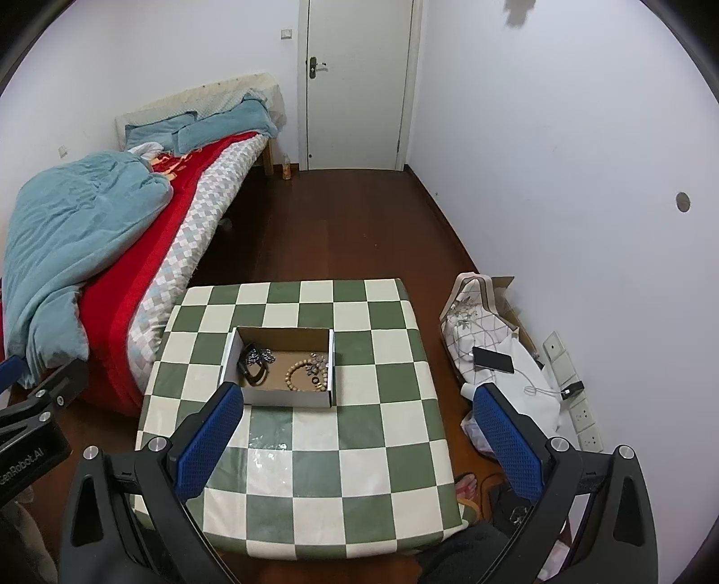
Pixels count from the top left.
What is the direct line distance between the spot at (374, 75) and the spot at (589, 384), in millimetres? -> About 2297mm.
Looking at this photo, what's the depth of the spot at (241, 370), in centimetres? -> About 44.1cm.
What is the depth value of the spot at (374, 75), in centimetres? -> Roughly 157.7cm from the viewpoint.
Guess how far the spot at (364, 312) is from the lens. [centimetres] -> Somewhere near 58.5cm.
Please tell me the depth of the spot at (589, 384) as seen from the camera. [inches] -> Approximately 22.3in.
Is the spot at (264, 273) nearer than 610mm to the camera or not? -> No.
